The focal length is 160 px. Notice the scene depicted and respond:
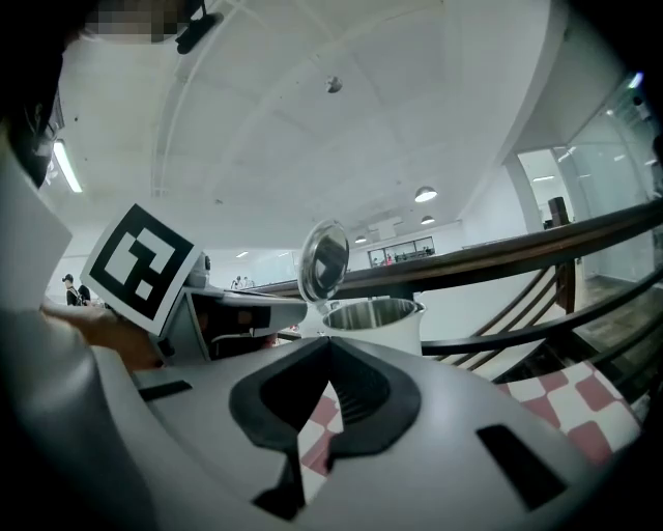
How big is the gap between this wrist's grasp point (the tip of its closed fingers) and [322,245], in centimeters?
13.1

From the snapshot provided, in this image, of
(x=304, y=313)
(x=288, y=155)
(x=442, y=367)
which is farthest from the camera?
(x=288, y=155)

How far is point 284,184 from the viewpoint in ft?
11.498

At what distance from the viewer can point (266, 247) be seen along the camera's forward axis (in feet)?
17.868

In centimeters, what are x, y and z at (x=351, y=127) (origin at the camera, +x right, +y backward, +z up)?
(33.7, -234.1, 248.5)

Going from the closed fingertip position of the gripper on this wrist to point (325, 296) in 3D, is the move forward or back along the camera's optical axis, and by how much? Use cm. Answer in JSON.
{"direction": "forward", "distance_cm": 13.2}

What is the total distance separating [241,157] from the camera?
2.462 meters

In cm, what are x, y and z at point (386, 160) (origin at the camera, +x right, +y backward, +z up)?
(126.0, -320.1, 240.2)

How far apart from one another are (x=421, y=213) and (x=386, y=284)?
6.159 m

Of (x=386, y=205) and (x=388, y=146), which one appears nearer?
(x=388, y=146)

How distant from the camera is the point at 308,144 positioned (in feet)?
8.575

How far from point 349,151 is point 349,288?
349.6cm

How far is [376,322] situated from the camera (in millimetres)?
245

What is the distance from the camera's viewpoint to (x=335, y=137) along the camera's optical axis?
2.546 metres

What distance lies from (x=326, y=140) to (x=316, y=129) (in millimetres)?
331

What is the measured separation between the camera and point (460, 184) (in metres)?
3.172

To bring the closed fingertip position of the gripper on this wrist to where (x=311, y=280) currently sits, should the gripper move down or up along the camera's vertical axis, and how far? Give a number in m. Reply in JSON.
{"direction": "up", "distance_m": 0.029}

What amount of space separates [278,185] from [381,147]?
253.6cm

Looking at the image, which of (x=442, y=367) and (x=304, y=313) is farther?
(x=304, y=313)

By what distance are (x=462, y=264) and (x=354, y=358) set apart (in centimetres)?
34.2

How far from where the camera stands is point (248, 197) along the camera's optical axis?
354.0 centimetres

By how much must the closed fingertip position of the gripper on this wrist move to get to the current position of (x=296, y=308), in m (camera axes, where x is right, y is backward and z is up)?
(-0.031, -0.052, 0.004)

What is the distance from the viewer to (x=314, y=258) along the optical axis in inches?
7.95

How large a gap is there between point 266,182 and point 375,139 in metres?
2.575

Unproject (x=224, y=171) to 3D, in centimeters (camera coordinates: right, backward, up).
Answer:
(-226.6, -259.7, 188.4)

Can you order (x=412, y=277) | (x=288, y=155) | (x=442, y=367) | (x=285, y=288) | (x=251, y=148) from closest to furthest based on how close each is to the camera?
(x=442, y=367), (x=412, y=277), (x=285, y=288), (x=251, y=148), (x=288, y=155)

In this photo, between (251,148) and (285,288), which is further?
(251,148)
